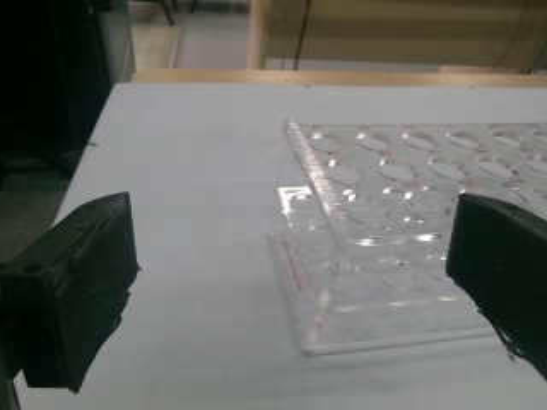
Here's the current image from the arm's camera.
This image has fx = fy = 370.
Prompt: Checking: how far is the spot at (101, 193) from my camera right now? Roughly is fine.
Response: about 0.2 meters

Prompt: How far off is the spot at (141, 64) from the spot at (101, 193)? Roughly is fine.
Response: about 2.4 meters

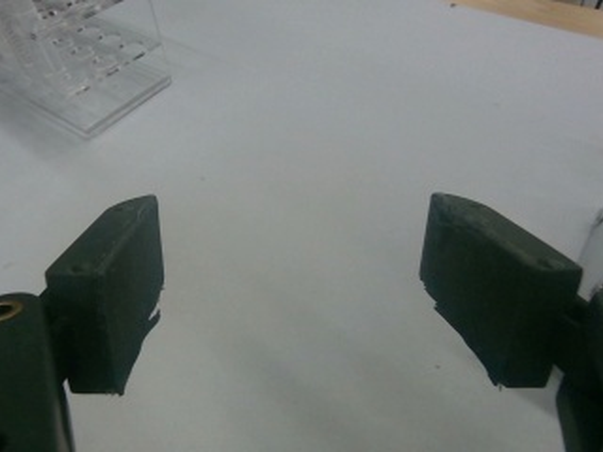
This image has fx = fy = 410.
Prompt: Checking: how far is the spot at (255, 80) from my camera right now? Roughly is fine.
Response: about 0.3 meters

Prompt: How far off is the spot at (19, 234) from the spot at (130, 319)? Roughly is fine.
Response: about 0.2 meters

